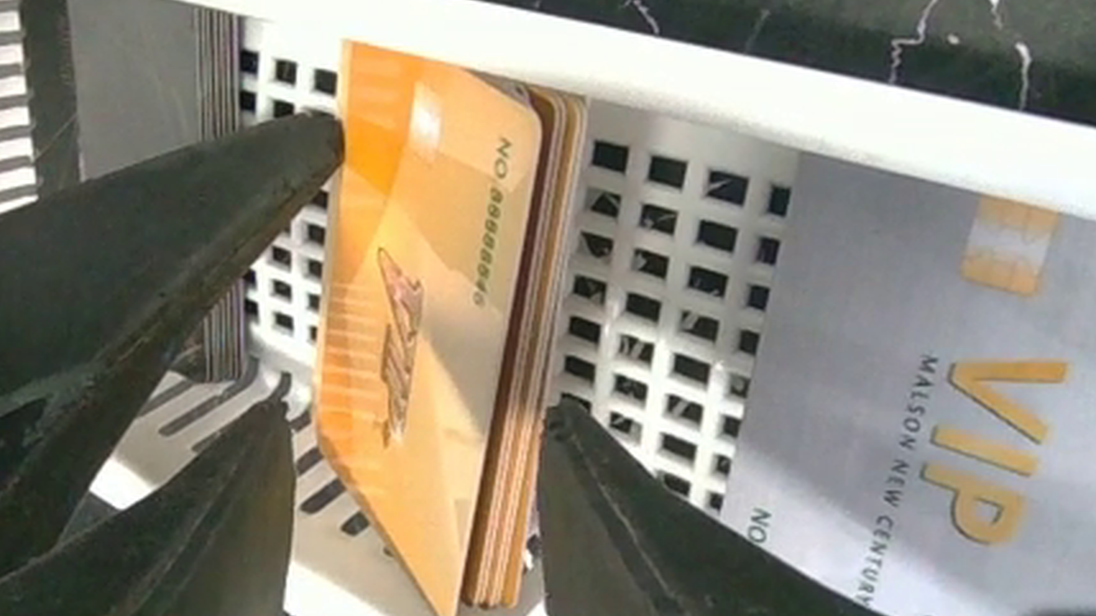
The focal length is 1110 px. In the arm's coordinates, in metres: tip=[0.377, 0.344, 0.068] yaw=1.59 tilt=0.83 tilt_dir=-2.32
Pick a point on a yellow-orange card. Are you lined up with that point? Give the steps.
Yellow-orange card: pixel (435, 187)
Spot straight below the gripper: (498, 369)
Gap right in the image: about -0.016 m
Gap up in the image: about 0.023 m
Image right, in the arm's axes = (cos(yaw), sin(yaw)) = (cos(1.59), sin(1.59)) = (-0.019, 1.000)
Image up, in the arm's axes = (-sin(yaw), cos(yaw)) = (-1.000, -0.019)
Move = gap right * image right + gap up * image up = -0.016 * (-0.019, 1.000) + 0.023 * (-1.000, -0.019) = (-0.023, -0.016) m
New position = tip + move = (0.377, 0.344) + (-0.023, -0.016) = (0.354, 0.328) m
Distance to move = sqrt((-0.023)^2 + (-0.016)^2) = 0.028 m
Lined up (within 0.02 m)? 0.028 >= 0.02, so no
